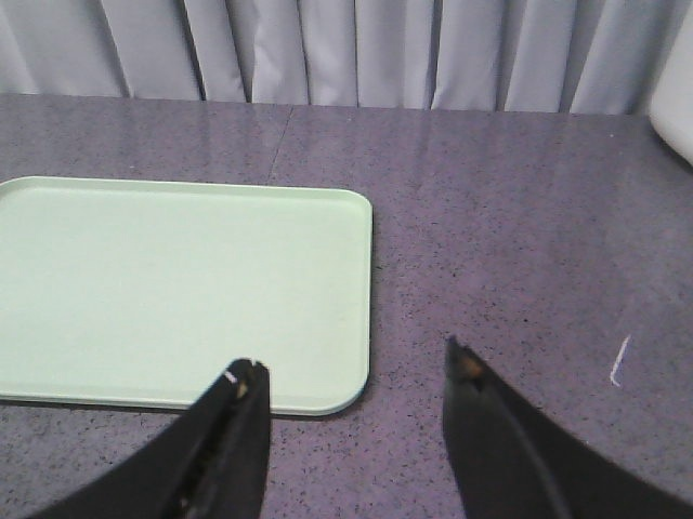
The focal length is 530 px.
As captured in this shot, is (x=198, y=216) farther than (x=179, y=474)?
Yes

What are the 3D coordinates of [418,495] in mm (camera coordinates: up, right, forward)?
(-139, 42, 300)

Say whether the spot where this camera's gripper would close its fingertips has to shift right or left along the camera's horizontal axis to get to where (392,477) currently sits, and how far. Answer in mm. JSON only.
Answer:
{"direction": "right", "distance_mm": 25}

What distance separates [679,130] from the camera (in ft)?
1.91

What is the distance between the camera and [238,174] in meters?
0.59

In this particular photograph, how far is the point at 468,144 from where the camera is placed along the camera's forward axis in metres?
0.65

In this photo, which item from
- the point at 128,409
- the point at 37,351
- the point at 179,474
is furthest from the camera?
the point at 37,351

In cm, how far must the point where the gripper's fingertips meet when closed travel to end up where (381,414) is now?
23.8

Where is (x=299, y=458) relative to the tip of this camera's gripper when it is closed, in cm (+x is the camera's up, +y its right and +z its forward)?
(-9.4, -2.9, 20.0)

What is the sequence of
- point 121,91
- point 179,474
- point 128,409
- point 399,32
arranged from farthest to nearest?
1. point 121,91
2. point 399,32
3. point 128,409
4. point 179,474

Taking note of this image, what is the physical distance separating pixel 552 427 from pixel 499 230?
440mm

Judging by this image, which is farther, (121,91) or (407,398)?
(121,91)

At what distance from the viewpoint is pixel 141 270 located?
445 millimetres

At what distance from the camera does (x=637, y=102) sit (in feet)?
2.33

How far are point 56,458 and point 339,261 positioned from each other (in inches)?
9.73

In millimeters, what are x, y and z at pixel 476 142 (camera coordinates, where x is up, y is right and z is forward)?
(128, 164, 654)

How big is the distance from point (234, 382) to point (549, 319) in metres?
0.36

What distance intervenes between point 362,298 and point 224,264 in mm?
123

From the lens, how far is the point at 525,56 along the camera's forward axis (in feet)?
2.23

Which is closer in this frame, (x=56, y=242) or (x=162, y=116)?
(x=56, y=242)

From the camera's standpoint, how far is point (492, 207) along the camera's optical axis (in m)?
0.54

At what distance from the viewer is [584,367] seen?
1.225ft

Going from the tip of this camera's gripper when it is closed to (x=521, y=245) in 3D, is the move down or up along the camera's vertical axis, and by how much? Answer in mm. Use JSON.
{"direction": "up", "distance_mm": 33}

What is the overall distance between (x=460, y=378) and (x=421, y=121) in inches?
25.14

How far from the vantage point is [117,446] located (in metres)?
0.32

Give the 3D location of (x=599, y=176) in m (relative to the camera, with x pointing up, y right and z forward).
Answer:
(0.077, 0.280, 0.588)

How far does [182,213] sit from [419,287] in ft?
0.79
